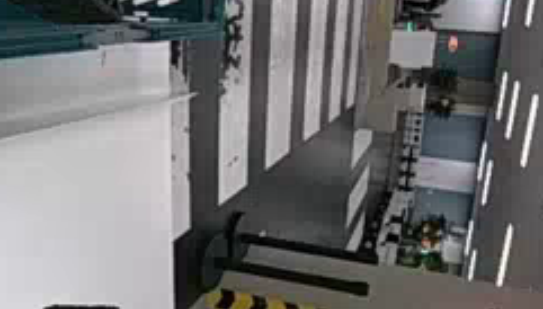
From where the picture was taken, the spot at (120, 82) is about 59.2 cm away.
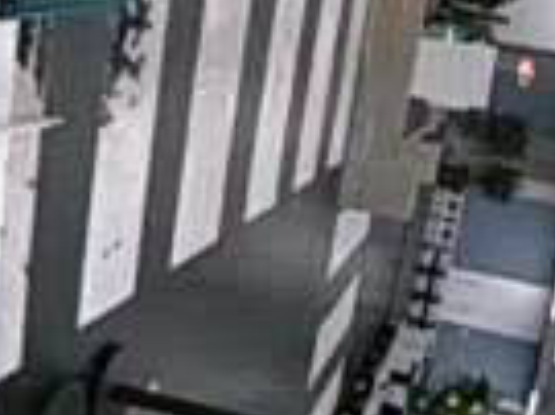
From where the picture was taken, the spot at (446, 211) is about 1324.1 cm away.
